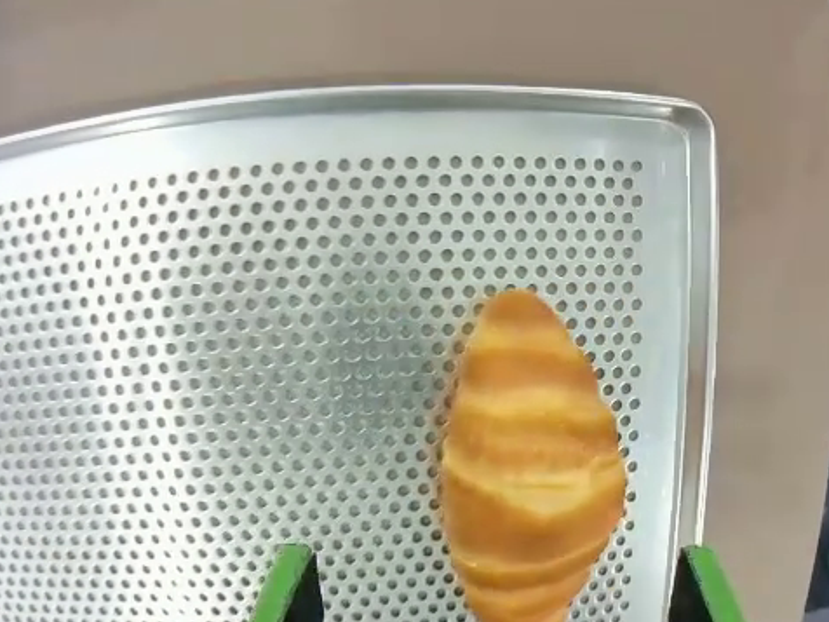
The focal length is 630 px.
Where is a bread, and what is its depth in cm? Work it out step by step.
Location: (528, 466)
Edges: (437, 490), (622, 453)
Size in pixels = √((622 - 437)² + (490 - 453)²) = 189 px
Actual size ≈ 6.7 cm
Distance from the camera = focal length × actual size / size in pixels = 630 × 6.7 / 189 = 22.3 cm
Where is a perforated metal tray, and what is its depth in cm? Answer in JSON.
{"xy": [147, 391], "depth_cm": 21.7}
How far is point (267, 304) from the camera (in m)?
0.222
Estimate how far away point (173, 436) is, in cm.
22.4
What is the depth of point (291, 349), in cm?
22.5
